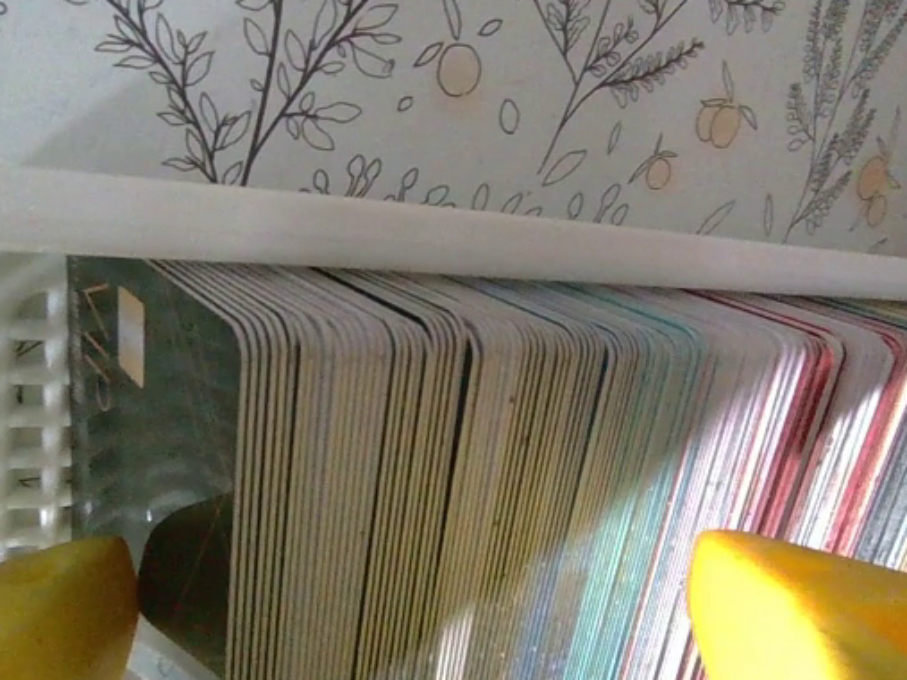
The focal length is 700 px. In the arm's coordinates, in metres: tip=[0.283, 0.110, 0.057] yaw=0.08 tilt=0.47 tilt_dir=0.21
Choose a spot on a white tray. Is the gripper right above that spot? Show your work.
White tray: pixel (365, 222)
Going straight down, the gripper lands at: (414, 568)
Error right in the image ≈ -0.003 m
Error up in the image ≈ 0.046 m
Image right, in the arm's axes = (cos(yaw), sin(yaw)) = (cos(0.08), sin(0.08)) = (0.997, 0.080)
Image up, in the arm's axes = (-sin(yaw), cos(yaw)) = (-0.080, 0.997)
Move = error right · image right + error up · image up = -0.003 · (0.997, 0.080) + 0.046 · (-0.080, 0.997) = (-0.007, 0.046) m
New position = tip + move = (0.283, 0.110) + (-0.007, 0.046) = (0.276, 0.156) m
Distance to move = √((-0.007)² + 0.046²) = 0.047 m
Lined up (within 0.02 m)? 0.047 ≥ 0.02, so no
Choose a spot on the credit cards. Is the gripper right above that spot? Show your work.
Credit cards: pixel (544, 484)
Going straight down, the gripper lands at: (414, 568)
Error right in the image ≈ 0.011 m
Error up in the image ≈ 0.016 m
Image right, in the arm's axes = (cos(yaw), sin(yaw)) = (cos(0.08), sin(0.08)) = (0.997, 0.080)
Image up, in the arm's axes = (-sin(yaw), cos(yaw)) = (-0.080, 0.997)
Move = error right · image right + error up · image up = 0.011 · (0.997, 0.080) + 0.016 · (-0.080, 0.997) = (0.010, 0.017) m
New position = tip + move = (0.283, 0.110) + (0.010, 0.017) = (0.293, 0.127) m
Distance to move = √(0.010² + 0.017²) = 0.01972 m
Lined up (within 0.02 m)? 0.01972 < 0.02, so yes
